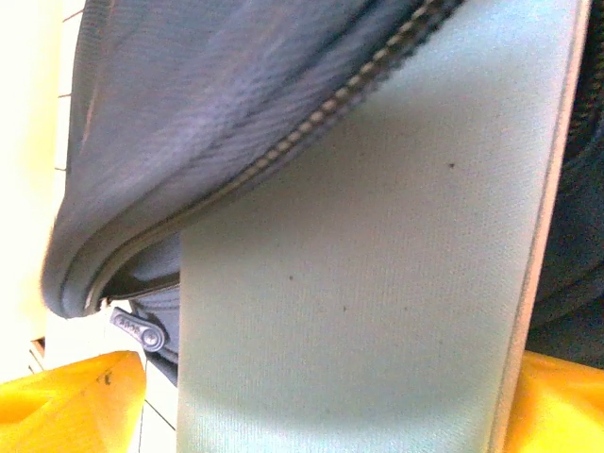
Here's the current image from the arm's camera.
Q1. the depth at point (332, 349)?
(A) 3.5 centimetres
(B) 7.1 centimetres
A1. (B) 7.1 centimetres

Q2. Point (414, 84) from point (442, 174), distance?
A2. 1.5 centimetres.

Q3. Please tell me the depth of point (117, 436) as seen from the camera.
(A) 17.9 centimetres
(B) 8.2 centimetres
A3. (B) 8.2 centimetres

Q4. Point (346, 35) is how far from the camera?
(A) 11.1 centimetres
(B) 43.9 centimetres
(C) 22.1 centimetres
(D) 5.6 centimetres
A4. (D) 5.6 centimetres

